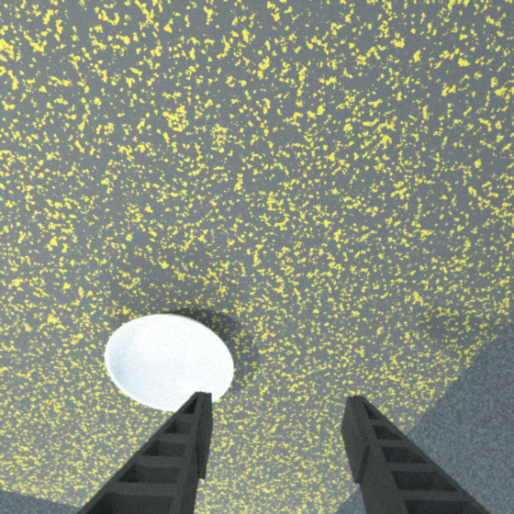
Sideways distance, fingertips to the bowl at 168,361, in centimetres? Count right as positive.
-8.7
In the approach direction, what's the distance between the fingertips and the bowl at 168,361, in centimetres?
14.1
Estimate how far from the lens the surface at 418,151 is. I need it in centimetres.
21.1
